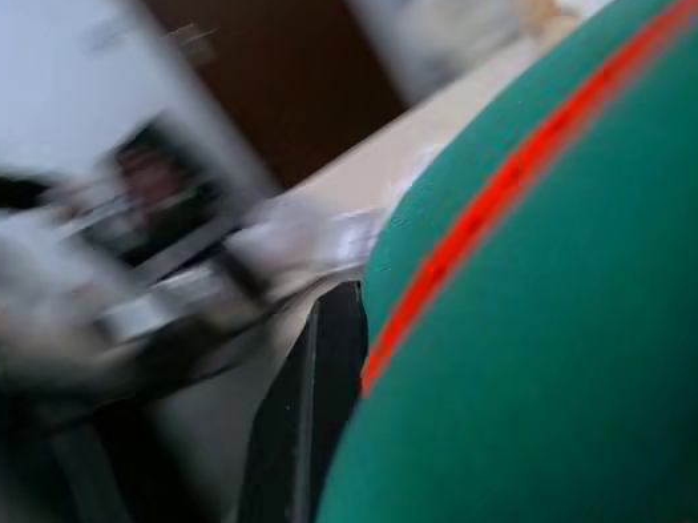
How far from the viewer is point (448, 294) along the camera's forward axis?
0.066m

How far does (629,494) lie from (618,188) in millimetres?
36

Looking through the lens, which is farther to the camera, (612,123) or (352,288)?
(352,288)

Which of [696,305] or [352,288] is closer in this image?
[696,305]

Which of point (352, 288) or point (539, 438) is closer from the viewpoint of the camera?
point (539, 438)

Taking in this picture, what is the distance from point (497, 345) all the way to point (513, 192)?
18 millimetres

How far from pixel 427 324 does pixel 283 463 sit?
0.024m

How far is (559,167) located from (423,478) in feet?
0.128

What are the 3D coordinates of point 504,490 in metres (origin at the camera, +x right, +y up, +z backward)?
(0.018, -0.026, -0.060)

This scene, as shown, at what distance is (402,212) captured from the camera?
90mm

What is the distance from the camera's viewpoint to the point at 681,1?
62mm

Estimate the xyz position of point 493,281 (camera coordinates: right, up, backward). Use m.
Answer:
(0.017, -0.002, -0.062)

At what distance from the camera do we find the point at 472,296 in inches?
2.47

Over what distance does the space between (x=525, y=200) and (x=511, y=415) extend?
0.025 meters

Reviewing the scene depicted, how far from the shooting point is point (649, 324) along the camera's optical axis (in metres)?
0.057

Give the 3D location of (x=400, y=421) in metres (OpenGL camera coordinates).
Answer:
(0.006, -0.019, -0.063)

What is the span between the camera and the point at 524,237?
0.199 ft

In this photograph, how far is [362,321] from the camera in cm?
7.9

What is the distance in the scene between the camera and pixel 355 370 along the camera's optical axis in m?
0.074

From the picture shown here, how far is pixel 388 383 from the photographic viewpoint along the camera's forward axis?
6.6cm
